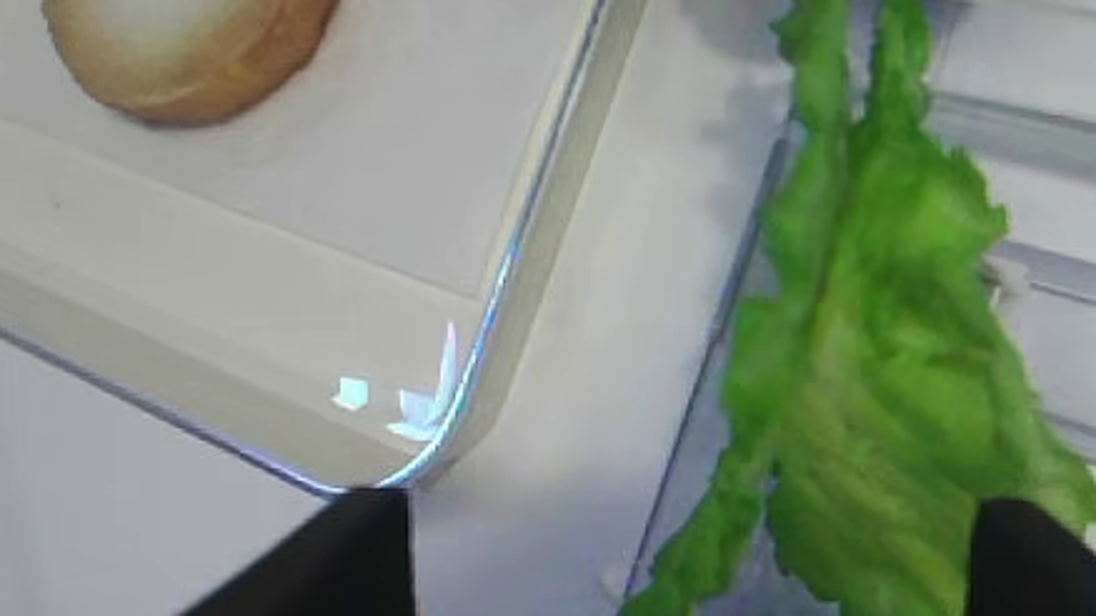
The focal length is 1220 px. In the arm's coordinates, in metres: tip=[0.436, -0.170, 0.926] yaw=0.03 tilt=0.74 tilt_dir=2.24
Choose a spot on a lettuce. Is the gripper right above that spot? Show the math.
Lettuce: at (882, 406)
Spot straight below the gripper: (930, 552)
Offset right in the image: about 0.003 m
Offset up in the image: about 0.019 m
Image right, in the arm's axes = (cos(yaw), sin(yaw)) = (cos(0.03), sin(0.03)) = (1.000, 0.030)
Image up, in the arm's axes = (-sin(yaw), cos(yaw)) = (-0.030, 1.000)
Move = offset right * image right + offset up * image up = 0.003 * (1.000, 0.030) + 0.019 * (-0.030, 1.000) = (0.002, 0.019) m
Goal = tip + move = (0.436, -0.170) + (0.002, 0.019) = (0.438, -0.151) m
Length of the move = sqrt(0.002^2 + 0.019^2) = 0.019 m
Lined up (within 0.02 m)? 0.019 < 0.02, so yes
